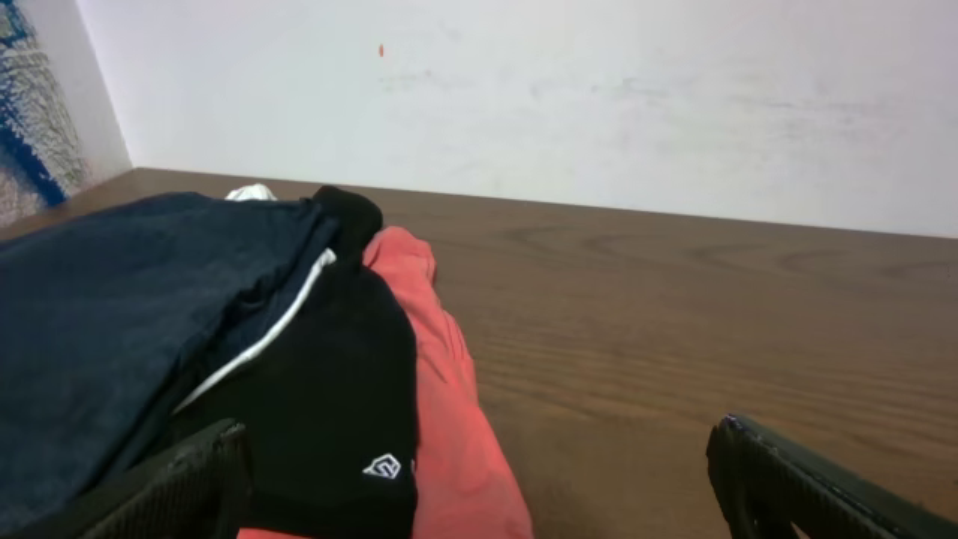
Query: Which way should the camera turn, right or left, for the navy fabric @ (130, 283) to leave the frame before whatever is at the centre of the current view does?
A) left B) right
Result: B)
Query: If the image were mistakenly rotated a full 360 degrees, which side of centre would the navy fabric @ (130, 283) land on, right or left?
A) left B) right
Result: A)
